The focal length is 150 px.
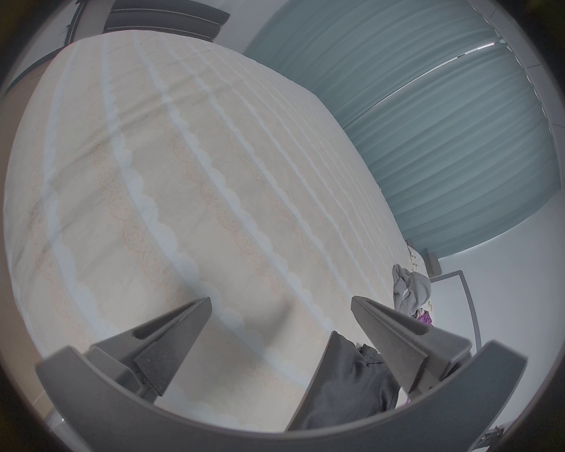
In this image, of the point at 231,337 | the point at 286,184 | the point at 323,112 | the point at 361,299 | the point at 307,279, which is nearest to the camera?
the point at 361,299

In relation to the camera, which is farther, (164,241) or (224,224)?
(224,224)

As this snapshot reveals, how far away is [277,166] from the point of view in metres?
0.232

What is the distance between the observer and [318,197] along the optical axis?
28.1 centimetres

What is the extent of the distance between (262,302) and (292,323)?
1.80 inches

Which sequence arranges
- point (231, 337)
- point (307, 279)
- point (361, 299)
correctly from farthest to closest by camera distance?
point (307, 279) → point (231, 337) → point (361, 299)

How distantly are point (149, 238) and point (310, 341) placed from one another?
0.640ft

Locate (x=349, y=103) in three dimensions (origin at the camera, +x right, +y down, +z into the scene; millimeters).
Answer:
(611, -1105, 1089)

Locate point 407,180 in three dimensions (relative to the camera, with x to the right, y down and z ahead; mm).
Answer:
(1151, -417, 1140)

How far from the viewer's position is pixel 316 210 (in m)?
0.257

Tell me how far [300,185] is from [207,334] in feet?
0.775

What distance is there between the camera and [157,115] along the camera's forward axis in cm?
12.2

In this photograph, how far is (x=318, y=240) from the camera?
9.06 inches

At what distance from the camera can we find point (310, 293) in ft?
0.599

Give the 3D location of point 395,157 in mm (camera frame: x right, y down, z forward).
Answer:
(1013, -618, 1114)

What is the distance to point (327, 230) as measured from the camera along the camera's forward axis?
0.846ft

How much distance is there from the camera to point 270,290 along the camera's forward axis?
5.83 inches

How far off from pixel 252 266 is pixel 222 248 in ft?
0.111

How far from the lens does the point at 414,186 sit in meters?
1.120

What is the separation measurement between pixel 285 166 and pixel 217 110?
141 millimetres

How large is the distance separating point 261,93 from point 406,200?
1544mm

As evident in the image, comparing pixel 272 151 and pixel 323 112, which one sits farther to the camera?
pixel 323 112

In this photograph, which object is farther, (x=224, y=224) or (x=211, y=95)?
(x=211, y=95)
